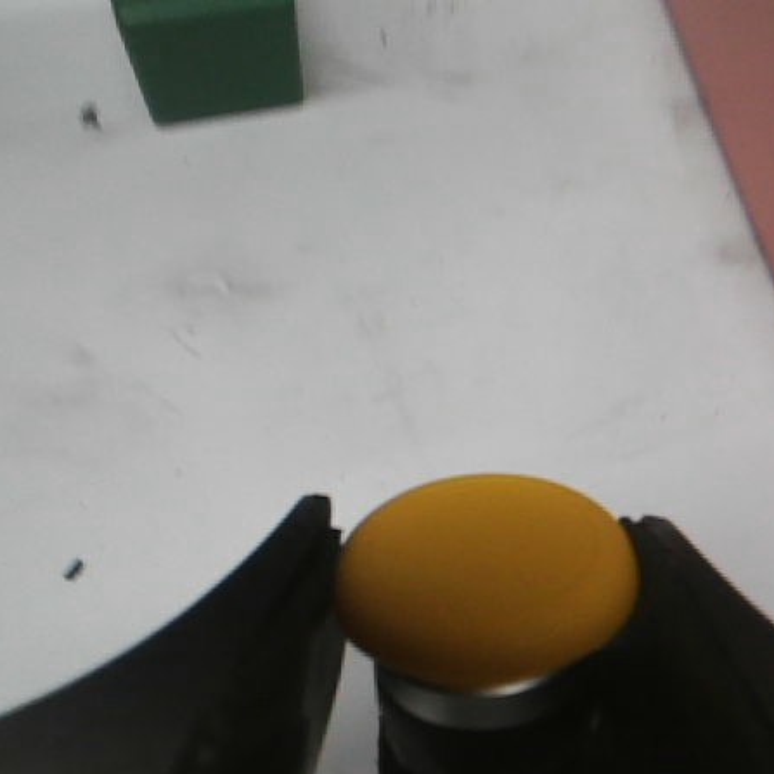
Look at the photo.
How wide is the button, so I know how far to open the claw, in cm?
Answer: 3.8 centimeters
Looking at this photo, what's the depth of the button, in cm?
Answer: 10.3 centimeters
